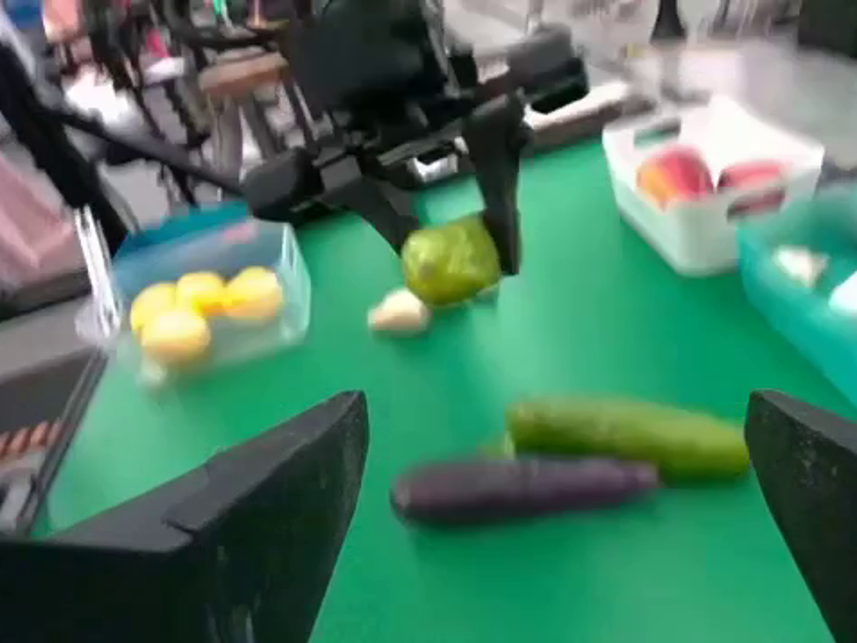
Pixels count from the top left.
**From the tips of the fingers, how far is it to the purple eggplant at pixel (523,485)?**
approx. 10.8 in

